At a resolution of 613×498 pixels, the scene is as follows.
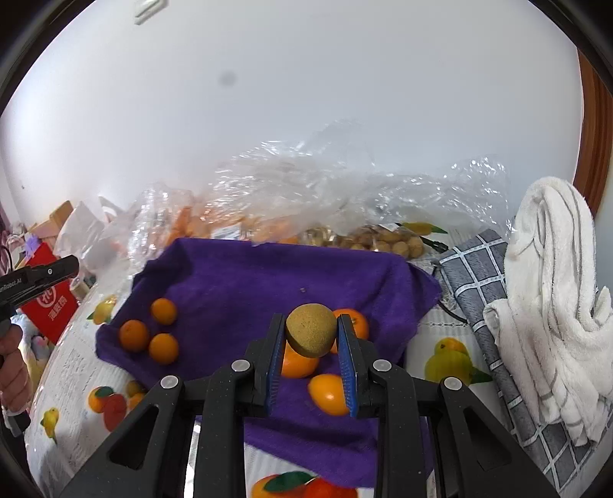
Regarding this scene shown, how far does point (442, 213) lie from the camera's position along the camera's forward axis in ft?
0.725

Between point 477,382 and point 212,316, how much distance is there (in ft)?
0.955

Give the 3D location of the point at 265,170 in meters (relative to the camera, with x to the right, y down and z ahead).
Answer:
(-0.065, -0.129, 0.313)

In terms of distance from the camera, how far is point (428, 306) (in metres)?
0.233

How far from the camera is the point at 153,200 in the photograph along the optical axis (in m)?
0.335

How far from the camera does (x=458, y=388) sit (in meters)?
0.060

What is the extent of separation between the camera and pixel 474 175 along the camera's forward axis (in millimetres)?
213

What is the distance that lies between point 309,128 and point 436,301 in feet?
0.945

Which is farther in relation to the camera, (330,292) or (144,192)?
(144,192)

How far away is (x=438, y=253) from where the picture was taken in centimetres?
28.4

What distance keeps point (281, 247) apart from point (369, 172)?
138mm

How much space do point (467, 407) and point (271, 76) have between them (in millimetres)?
390

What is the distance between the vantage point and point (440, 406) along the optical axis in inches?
2.31

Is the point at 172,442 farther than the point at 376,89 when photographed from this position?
No

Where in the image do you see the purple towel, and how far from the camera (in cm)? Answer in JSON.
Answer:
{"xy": [245, 291], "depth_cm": 27.7}

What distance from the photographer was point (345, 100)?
0.269 metres

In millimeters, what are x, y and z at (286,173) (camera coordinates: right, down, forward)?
(-35, -120, 308)
